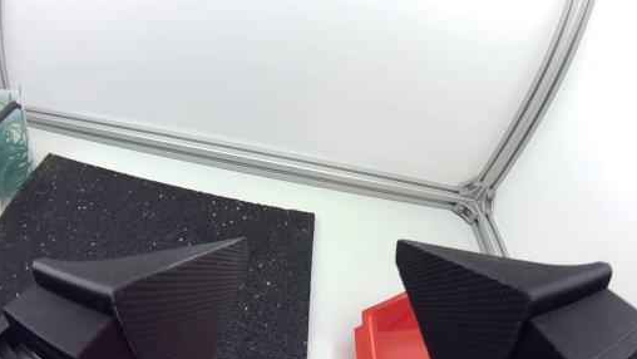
The point at x=492, y=172 lies at a distance from the red box at x=390, y=345 of about 0.415 m.
When the point at x=548, y=39 and the point at x=191, y=323 are compared by distance to the camera, the closer is the point at x=191, y=323.
Comparing the point at x=492, y=172 with the red box at x=390, y=345, the nearer to the camera is the red box at x=390, y=345.
Of the point at x=399, y=94 and the point at x=462, y=349, the one sitting further away is the point at x=399, y=94.
Straight-line distance, the point at x=399, y=94 to the point at x=457, y=151: 0.185 m.
